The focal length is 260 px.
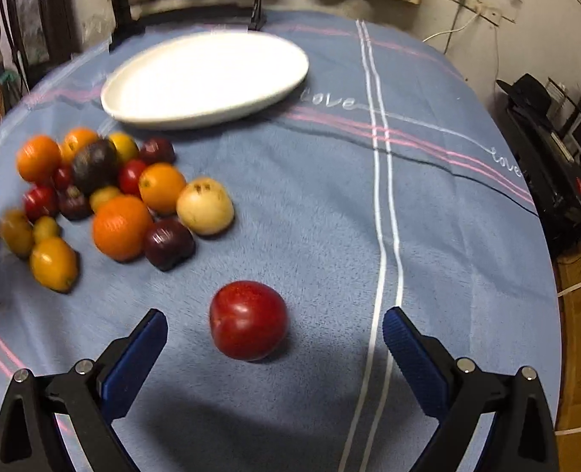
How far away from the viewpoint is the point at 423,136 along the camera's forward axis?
241 millimetres

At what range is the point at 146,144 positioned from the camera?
0.604 feet

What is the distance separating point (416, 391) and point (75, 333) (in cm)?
19.3

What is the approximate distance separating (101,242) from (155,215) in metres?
0.047

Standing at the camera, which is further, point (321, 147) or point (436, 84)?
point (436, 84)

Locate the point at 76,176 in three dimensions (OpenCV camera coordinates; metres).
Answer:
(-0.158, -0.045, 0.143)

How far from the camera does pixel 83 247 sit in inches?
6.08

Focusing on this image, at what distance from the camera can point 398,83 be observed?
0.298 meters

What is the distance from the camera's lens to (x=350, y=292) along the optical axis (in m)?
0.156

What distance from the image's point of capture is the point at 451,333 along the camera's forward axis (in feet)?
0.466

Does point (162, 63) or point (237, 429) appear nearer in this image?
point (237, 429)

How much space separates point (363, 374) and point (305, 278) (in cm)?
6.9

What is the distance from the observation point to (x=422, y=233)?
18.2 cm

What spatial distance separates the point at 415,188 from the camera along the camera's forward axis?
8.06 inches

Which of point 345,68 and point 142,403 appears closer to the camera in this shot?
point 142,403

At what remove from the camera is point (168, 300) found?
0.144m

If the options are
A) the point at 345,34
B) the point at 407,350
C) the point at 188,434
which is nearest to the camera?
the point at 407,350

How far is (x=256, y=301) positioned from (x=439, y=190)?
0.614 ft

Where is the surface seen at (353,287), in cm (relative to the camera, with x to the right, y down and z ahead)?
(3.9, 3.2, 15.7)

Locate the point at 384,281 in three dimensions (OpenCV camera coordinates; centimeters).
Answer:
(6.1, 2.9, 16.0)

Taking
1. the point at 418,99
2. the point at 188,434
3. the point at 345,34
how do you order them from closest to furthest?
1. the point at 188,434
2. the point at 418,99
3. the point at 345,34

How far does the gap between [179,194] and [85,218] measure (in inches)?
3.68

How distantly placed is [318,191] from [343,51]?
0.314m
